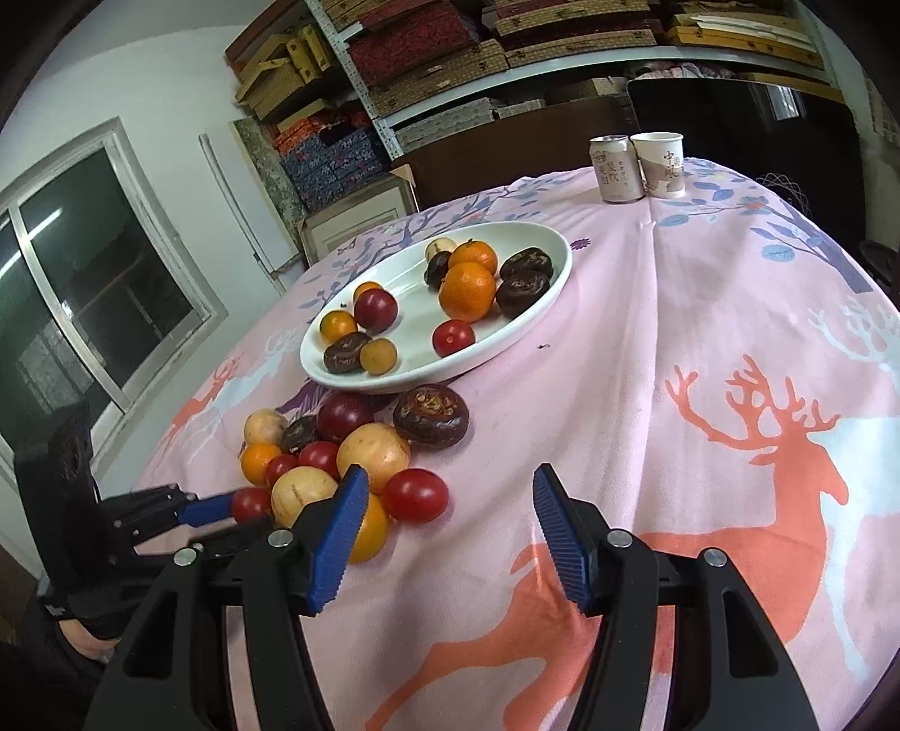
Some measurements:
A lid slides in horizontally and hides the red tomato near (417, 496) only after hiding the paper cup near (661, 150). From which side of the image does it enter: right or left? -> right
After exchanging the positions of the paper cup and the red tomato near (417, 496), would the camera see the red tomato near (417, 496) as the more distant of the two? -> yes
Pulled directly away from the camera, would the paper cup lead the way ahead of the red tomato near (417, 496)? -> yes
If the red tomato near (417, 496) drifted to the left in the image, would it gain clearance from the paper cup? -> yes
